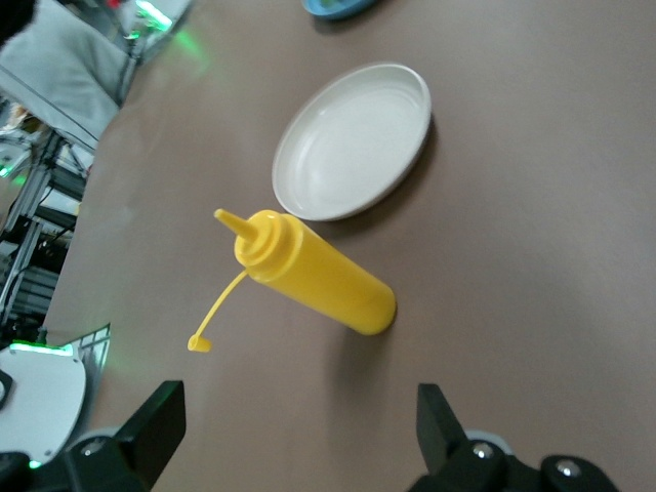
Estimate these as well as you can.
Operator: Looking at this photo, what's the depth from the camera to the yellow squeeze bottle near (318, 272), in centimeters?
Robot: 24.9
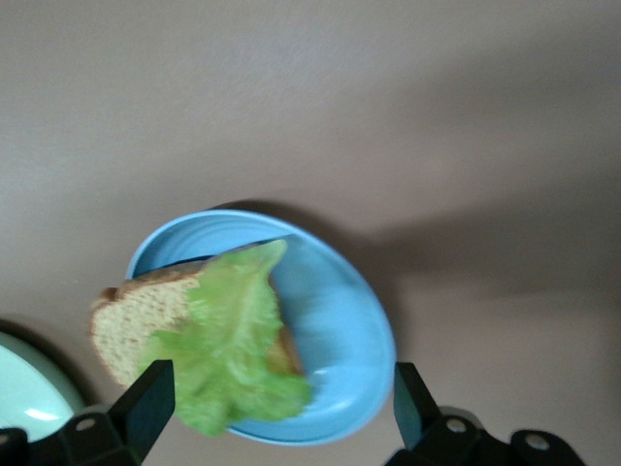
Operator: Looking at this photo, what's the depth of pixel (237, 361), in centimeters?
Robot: 23.6
